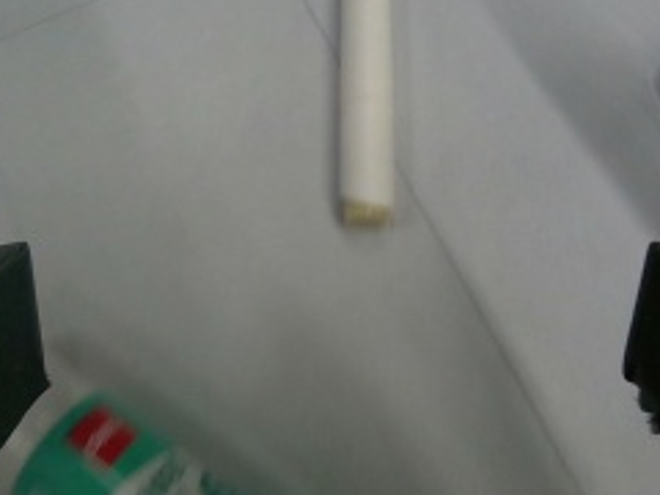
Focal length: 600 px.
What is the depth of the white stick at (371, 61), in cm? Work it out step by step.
Actual size ≈ 1.3 cm
Edges: (339, 61), (391, 61)
Size in pixels = 391 - 339 = 52 px
Depth = focal length · actual size / size in pixels = 600 · 1.3 / 52 = 15.0 cm
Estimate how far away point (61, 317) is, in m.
0.140
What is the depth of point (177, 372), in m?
0.135
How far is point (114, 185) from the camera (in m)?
0.148
